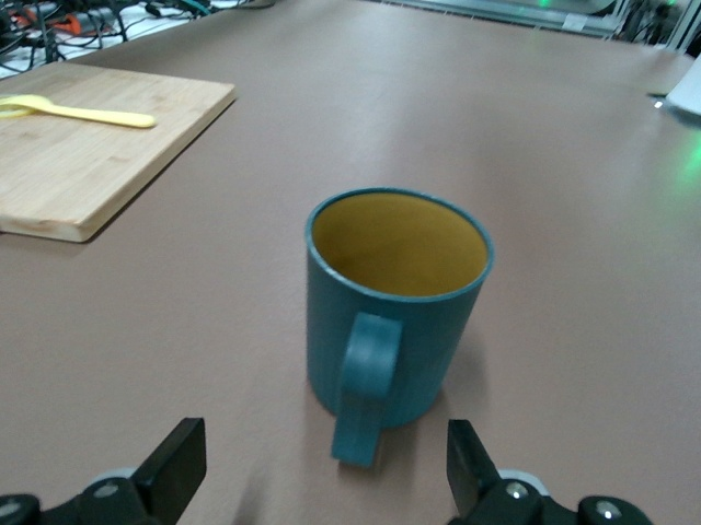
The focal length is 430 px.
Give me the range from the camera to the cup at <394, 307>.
15.0 cm
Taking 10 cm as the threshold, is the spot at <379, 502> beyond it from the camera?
Yes
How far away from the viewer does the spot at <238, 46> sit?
74.8 cm
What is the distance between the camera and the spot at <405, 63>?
77.2 cm
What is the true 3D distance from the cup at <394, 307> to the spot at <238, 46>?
75.5 cm
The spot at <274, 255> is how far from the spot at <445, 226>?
14.5 cm
